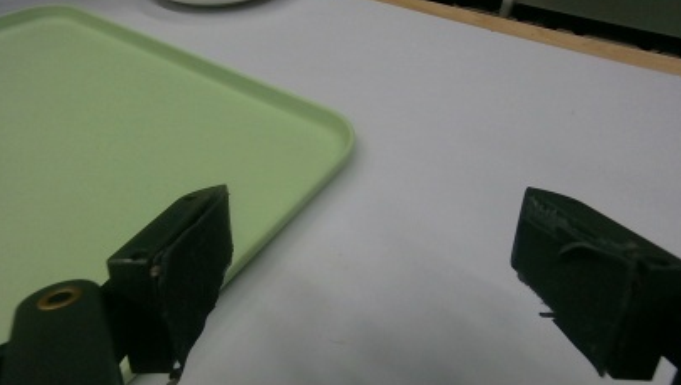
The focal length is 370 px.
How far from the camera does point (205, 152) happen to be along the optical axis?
22.9 centimetres

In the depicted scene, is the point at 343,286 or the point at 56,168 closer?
the point at 343,286

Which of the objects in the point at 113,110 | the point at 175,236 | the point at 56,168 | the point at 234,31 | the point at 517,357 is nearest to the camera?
the point at 175,236

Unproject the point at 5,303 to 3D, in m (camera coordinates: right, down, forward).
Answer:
(-0.148, 0.049, 0.159)

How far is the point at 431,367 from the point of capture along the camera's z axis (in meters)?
0.147

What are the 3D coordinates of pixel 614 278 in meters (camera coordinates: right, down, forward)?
(0.049, 0.015, 0.066)

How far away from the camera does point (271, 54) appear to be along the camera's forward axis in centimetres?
32.4

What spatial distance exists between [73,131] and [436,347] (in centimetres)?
25.8

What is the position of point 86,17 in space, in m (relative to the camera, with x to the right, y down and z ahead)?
(-0.247, -0.171, 0.349)

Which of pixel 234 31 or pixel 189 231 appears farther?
pixel 234 31

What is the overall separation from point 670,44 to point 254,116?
1825mm

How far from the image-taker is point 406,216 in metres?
0.200

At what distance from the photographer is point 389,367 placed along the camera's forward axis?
0.480 ft

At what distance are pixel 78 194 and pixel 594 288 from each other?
238 mm

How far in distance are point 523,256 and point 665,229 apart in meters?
0.169

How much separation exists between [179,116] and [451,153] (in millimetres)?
187

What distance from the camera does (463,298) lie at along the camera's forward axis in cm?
16.7

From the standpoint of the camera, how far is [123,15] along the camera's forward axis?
0.381m

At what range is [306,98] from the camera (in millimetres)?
277

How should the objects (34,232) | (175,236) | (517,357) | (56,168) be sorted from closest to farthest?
1. (175,236)
2. (517,357)
3. (34,232)
4. (56,168)

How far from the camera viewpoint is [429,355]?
150mm

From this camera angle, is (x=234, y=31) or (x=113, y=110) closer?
(x=113, y=110)

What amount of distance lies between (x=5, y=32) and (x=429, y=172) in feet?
1.336
